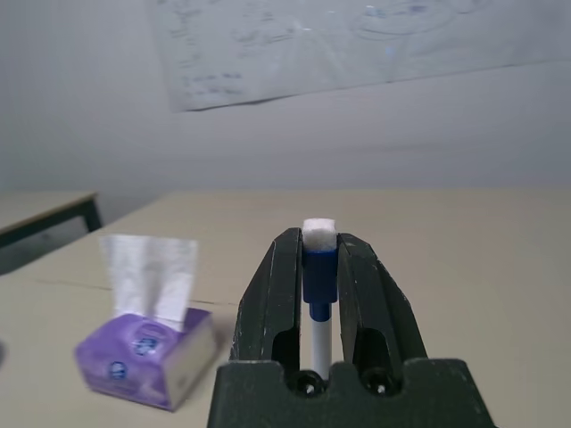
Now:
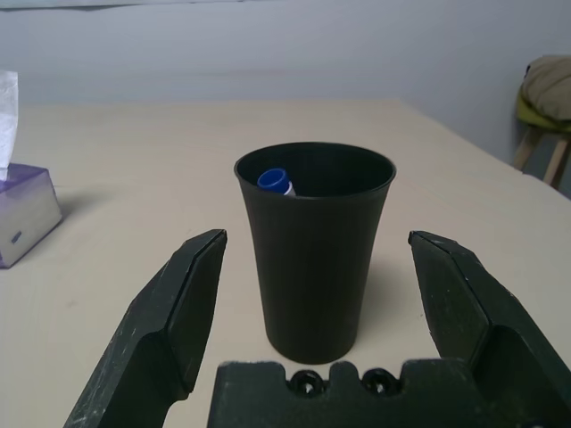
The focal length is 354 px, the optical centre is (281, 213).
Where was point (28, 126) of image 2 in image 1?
[202, 217]
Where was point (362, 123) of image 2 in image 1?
[532, 230]
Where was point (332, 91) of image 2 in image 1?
[493, 164]
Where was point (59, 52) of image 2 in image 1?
[231, 138]
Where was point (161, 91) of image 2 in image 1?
[311, 168]
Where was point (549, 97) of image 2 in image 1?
out of view
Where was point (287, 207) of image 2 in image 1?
out of view
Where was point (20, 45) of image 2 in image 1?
[205, 136]
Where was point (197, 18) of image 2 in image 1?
[348, 102]
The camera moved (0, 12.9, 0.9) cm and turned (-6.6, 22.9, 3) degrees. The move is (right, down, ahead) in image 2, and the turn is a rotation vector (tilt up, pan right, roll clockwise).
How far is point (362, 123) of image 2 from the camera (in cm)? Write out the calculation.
Same point in image 1: (532, 230)
Lens distortion: small
Without the rotation = (532, 230) rotated by (6.6, -22.9, -3) degrees = (359, 182)
Disparity in y = 182 - 123 = 59 px
Pixels from centre = 182 - 213 = -31 px
Depth = (focal length * move down - pixels from centre * move ahead) / disparity = (354 * 12.9 - (-31) * 0.9) / 59 = (4566.6 - (-27.9)) / 59 = 4594.5 / 59 = 77.9 cm
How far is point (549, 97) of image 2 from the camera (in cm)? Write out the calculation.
Same point in image 1: out of view, so can't triangulate
Depth by eye: about 121.1 cm
